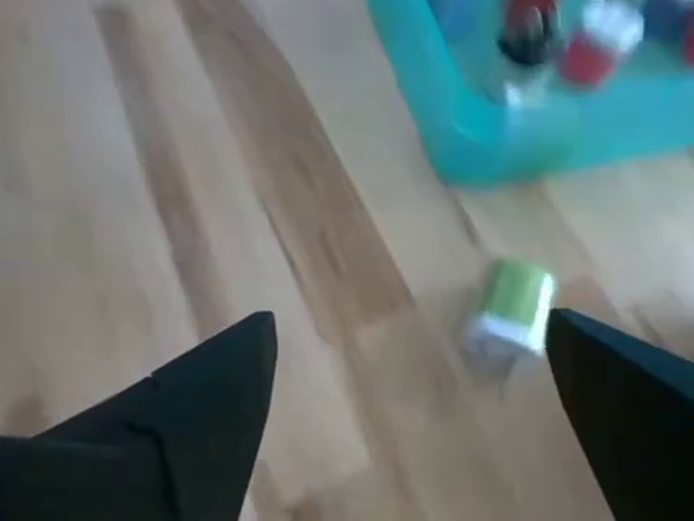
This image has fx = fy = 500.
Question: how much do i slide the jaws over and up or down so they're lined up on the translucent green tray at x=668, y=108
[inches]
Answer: 5.0 to the right; 1.3 up

